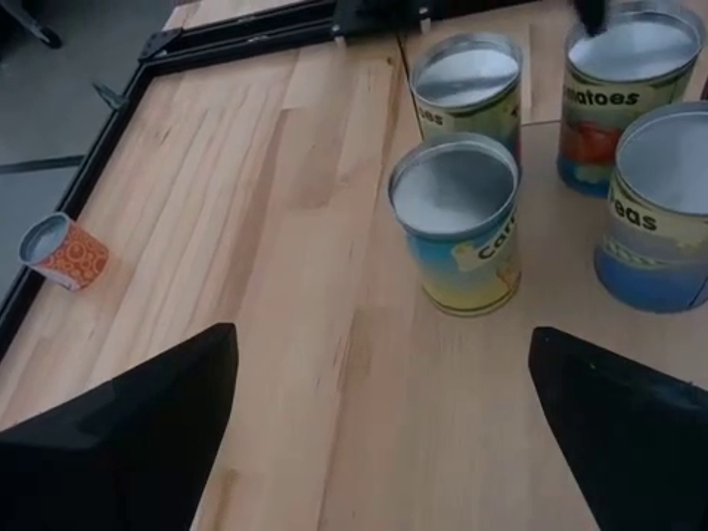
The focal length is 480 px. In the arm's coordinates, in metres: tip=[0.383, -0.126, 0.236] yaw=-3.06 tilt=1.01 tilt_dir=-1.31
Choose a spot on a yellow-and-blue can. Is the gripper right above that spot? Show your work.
Yellow-and-blue can: pixel (455, 221)
Where the gripper would land: (472, 513)
Error right in the picture ≈ 0.018 m (measured parallel to the ground, though from here the point appears left of the landing spot)
Error up in the picture ≈ 0.116 m
Picture right, in the arm's axes = (cos(yaw), sin(yaw)) = (cos(-3.06), sin(-3.06)) = (-0.997, -0.082)
Picture up, in the arm's axes = (-sin(yaw), cos(yaw)) = (0.082, -0.997)
Move = error right * picture right + error up * picture up = 0.018 * (-0.997, -0.082) + 0.116 * (0.082, -0.997) = (-0.008, -0.117) m
New position = tip + move = (0.383, -0.126) + (-0.008, -0.117) = (0.375, -0.243) m
Length of the move = sqrt((-0.008)^2 + (-0.117)^2) = 0.117 m
Lined up (within 0.02 m)? 0.117 >= 0.02, so no
